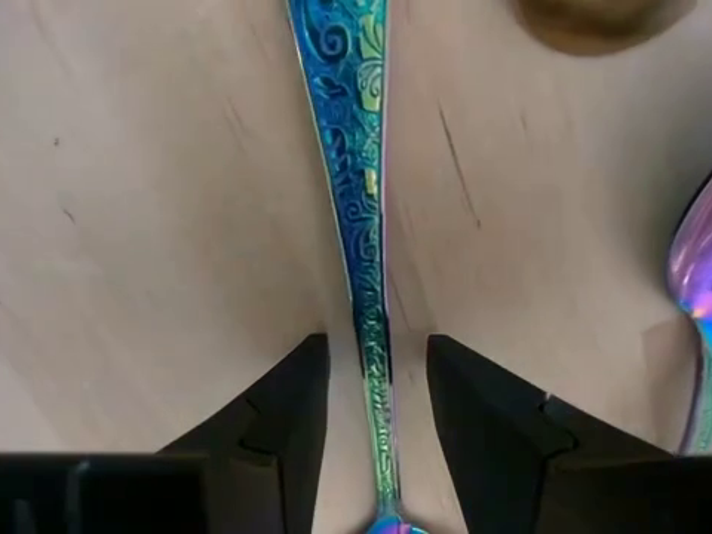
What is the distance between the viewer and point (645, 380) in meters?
0.114

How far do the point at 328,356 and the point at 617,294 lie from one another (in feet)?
0.209

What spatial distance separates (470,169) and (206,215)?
52mm

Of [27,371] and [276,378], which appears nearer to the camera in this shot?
[276,378]

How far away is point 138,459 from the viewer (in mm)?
34

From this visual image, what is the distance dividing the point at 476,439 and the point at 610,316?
4.7 centimetres

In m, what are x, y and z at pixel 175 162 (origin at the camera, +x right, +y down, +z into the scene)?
(-0.034, -0.019, 0.088)

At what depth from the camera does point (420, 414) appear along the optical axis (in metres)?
0.112

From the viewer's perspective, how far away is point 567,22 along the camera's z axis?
8.5 cm

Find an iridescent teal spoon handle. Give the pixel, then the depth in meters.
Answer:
(349, 178), 0.089 meters

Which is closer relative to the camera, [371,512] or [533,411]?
[533,411]

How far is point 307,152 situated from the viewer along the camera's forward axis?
90mm

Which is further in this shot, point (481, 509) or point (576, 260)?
point (576, 260)

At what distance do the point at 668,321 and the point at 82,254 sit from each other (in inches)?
4.94

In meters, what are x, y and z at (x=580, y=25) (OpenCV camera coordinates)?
(0.040, -0.042, 0.086)

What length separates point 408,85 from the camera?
8.7 cm

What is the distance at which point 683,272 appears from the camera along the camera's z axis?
0.102 m

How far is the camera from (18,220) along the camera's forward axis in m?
0.089
